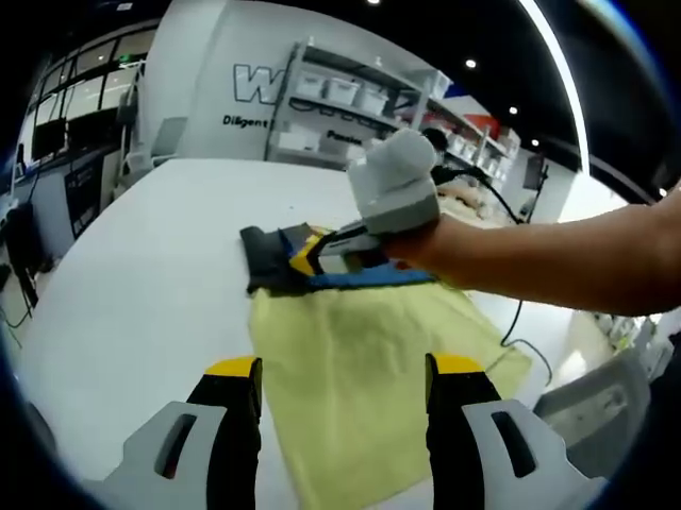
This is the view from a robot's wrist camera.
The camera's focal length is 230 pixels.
what is distance of the pale yellow template at column 362, row 372 to the camera
a) 20.0 cm b) 11.1 cm
-> a)
If I drew a straight line from the pale yellow template at column 362, row 372 to the spot at pixel column 333, row 138, how long would it be?
a) 608.9 cm b) 285.6 cm
-> b)
Verify: the spot at pixel column 195, row 383 has smaller depth from the camera than the spot at pixel column 387, row 85.
a) Yes b) No
-> a)
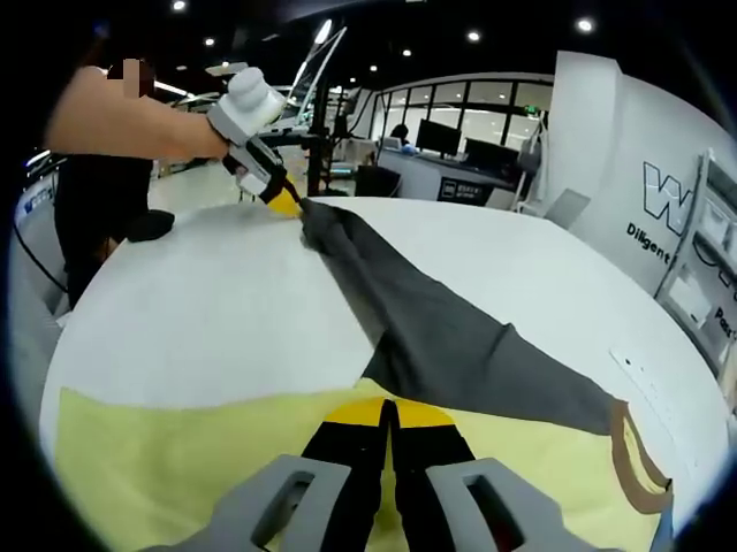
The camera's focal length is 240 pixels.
what is distance of the garment at column 449, row 334 to the camera
a) 16.9 cm b) 29.8 cm
-> a)
If I drew a straight line from the spot at pixel column 253, row 344 to the spot at pixel column 529, row 455, how long would it be?
a) 10.7 cm b) 17.9 cm
-> b)
Verify: the spot at pixel column 529, row 455 has smaller depth from the camera than the spot at pixel column 485, row 373.
a) Yes b) No
-> a)
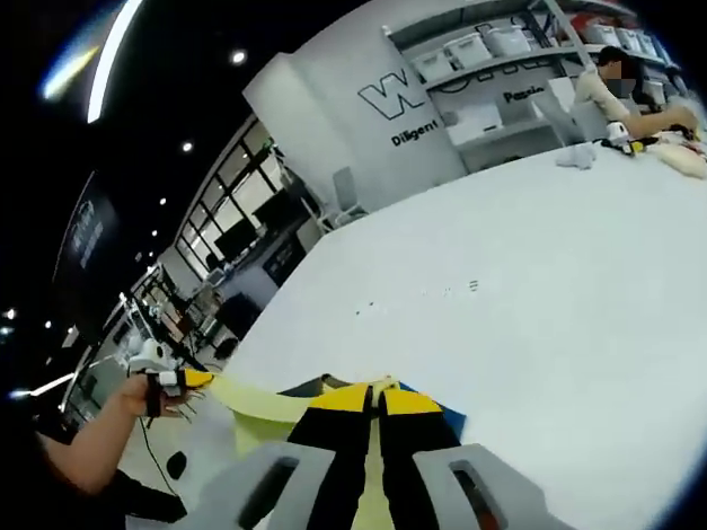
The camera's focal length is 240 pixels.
what is distance of the spot at pixel column 397, row 355 to the camera
a) 32.6 cm b) 8.3 cm c) 16.5 cm d) 64.6 cm
-> a)
If I drew a straight line from the spot at pixel column 425, row 166 to the spot at pixel column 397, row 355, how long would it be?
a) 234.9 cm b) 420.8 cm
-> a)
Verify: the spot at pixel column 347, row 193 has smaller depth from the camera than the spot at pixel column 436, row 239.
a) Yes b) No
-> b)
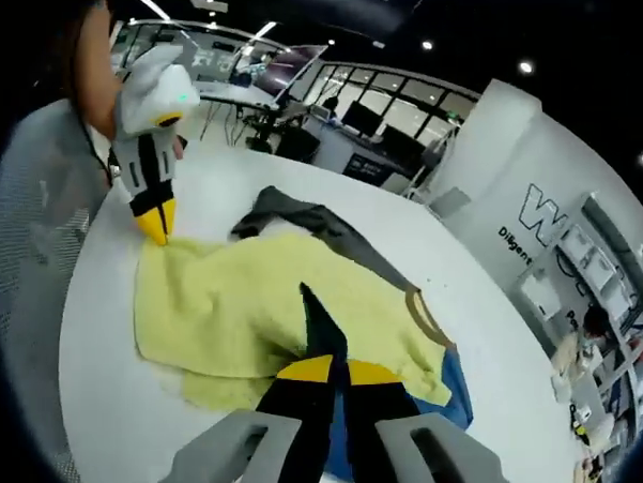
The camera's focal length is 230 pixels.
what is distance of the spot at pixel column 282, row 319 to the camera
a) 215.6 cm b) 21.4 cm c) 46.2 cm d) 99.8 cm
-> b)
If I drew a straight line from the spot at pixel column 231, row 282 to the spot at pixel column 319, row 66, how long would it be?
a) 97.4 cm b) 186.4 cm c) 356.6 cm d) 682.2 cm
-> d)
Verify: the spot at pixel column 319, row 66 has smaller depth from the camera than the spot at pixel column 335, row 223.
a) Yes b) No
-> b)
